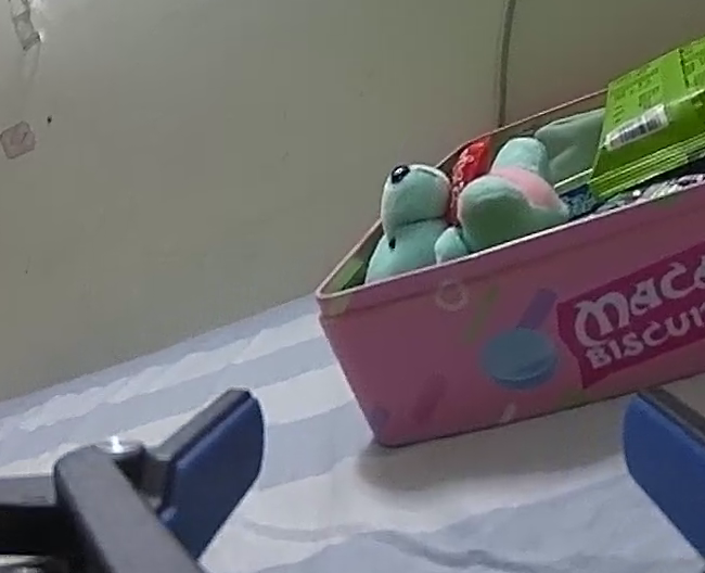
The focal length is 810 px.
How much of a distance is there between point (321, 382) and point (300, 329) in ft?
0.387

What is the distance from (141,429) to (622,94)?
0.352 meters

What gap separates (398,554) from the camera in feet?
0.880

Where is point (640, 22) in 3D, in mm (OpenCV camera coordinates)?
(212, -196, 551)

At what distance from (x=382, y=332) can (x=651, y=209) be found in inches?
4.55

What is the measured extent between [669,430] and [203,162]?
568 millimetres

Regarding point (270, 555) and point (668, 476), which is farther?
point (270, 555)

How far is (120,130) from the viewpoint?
2.113 ft

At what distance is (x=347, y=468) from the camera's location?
34.1 centimetres

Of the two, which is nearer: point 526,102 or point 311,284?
point 526,102

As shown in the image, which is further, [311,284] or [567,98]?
[311,284]

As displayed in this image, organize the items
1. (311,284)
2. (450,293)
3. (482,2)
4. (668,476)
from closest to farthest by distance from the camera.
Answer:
(668,476), (450,293), (482,2), (311,284)

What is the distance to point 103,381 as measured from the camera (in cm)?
65.7

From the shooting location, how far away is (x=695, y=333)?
0.272 m

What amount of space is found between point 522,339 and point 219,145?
401 millimetres

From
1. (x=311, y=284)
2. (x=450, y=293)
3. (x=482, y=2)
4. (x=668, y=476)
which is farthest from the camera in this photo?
(x=311, y=284)

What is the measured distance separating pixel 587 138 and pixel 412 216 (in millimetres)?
151

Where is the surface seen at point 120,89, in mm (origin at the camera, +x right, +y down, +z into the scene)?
(-193, -157, 632)

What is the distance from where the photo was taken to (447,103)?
23.46 inches

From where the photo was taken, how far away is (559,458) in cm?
27.6

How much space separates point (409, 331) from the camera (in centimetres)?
31.3

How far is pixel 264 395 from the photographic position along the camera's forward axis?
47.0 cm

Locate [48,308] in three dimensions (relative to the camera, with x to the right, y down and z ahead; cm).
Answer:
(-28.3, 2.4, 71.3)
